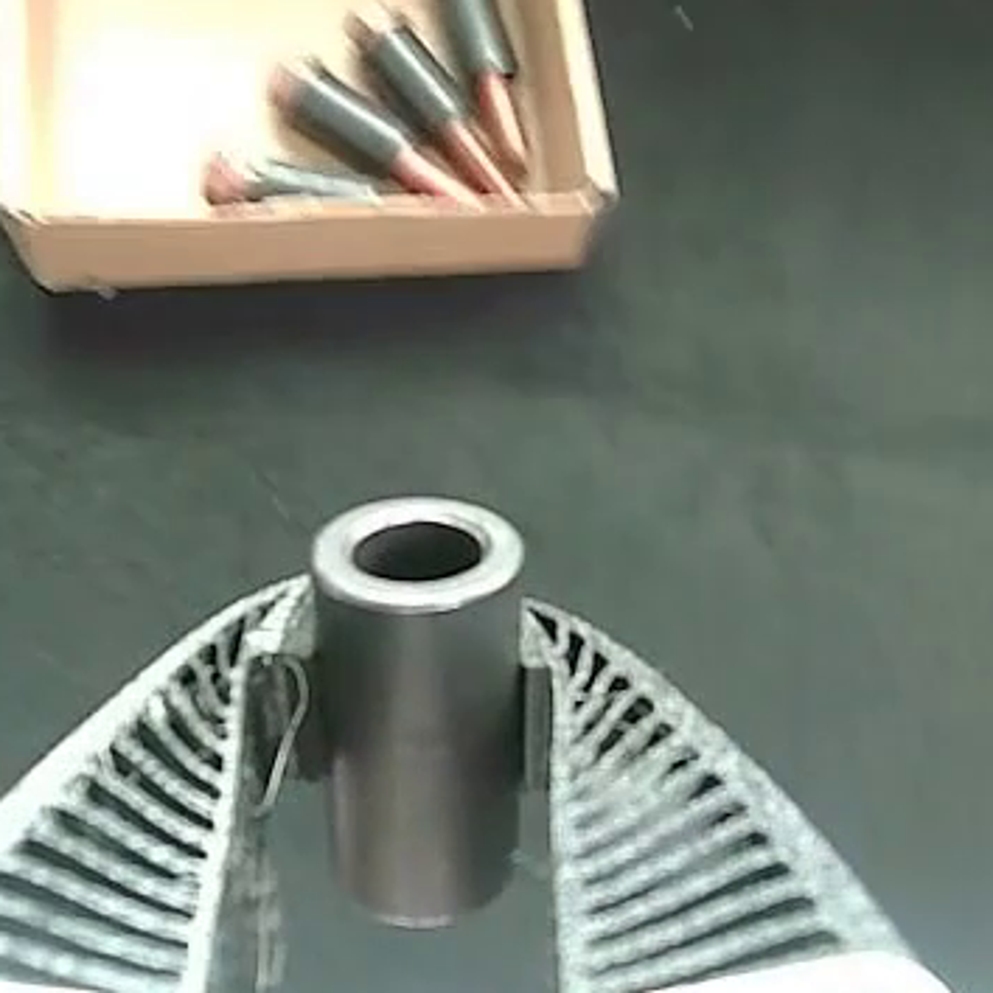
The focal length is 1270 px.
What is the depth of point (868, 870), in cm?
32.8
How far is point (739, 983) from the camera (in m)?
0.081
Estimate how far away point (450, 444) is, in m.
0.365
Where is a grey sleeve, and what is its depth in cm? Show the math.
Location: (410, 764)
Edge pixels: (415, 497), (415, 927)
Size in pixels = 927 - 497 = 430 px
Real size ~ 4.3 cm
Depth = focal length * real size / size in pixels = 1270 * 4.3 / 430 = 12.7 cm
